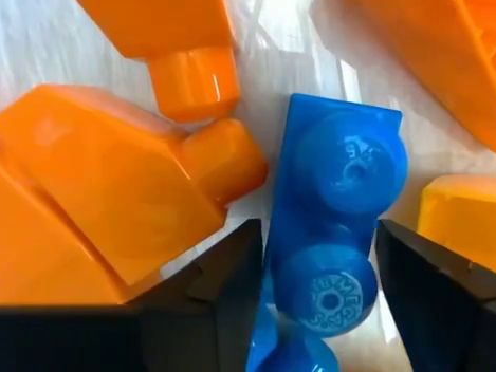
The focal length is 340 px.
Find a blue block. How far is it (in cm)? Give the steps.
Location: (342, 172)
Opposite edges: (315, 332), (353, 104)
Apparent size = √((353 - 315)² + (332 - 104)²) = 231 px
Physical size ≈ 6.3 cm
Depth = focal length · physical size / apparent size = 340 · 6.3 / 231 = 9.3 cm
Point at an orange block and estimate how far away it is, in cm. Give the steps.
Location: (144, 181)
Opposite edges: (80, 87), (210, 234)
Apparent size = √((210 - 80)² + (234 - 87)²) = 196 px
Physical size ≈ 6.6 cm
Depth = focal length · physical size / apparent size = 340 · 6.6 / 196 = 11.4 cm
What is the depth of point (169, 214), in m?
0.108
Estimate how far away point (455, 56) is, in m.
0.098
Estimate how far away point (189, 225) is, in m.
0.110
